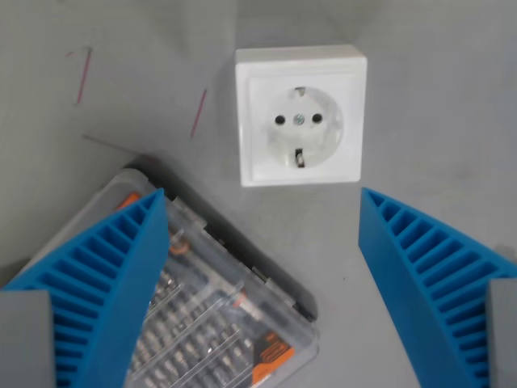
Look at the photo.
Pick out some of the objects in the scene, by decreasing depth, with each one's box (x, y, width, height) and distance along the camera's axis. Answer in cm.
1. transparent screwdriver bit case: [32, 170, 285, 218]; 31.6 cm
2. white power socket: [236, 45, 131, 141]; 24.5 cm

